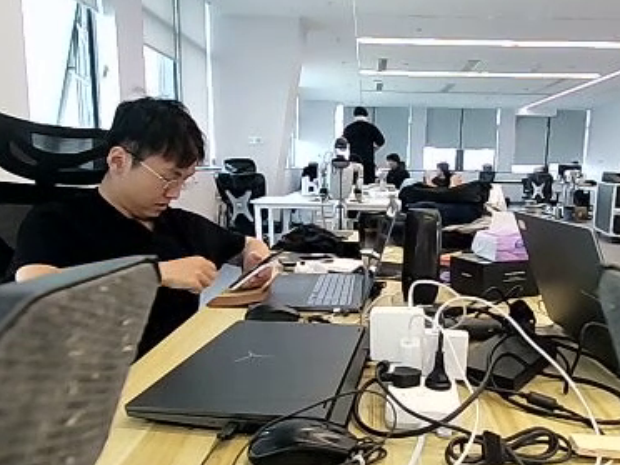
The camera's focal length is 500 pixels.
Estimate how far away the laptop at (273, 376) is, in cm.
68.9
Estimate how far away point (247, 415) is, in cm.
58.9
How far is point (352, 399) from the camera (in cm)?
64.4
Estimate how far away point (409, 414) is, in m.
0.599
